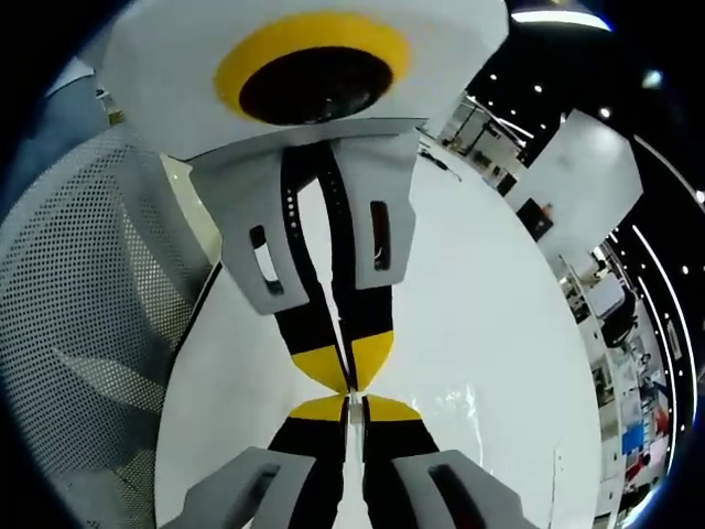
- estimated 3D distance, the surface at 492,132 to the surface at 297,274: 571.4 centimetres
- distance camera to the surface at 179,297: 18.4 centimetres
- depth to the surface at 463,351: 27.5 centimetres
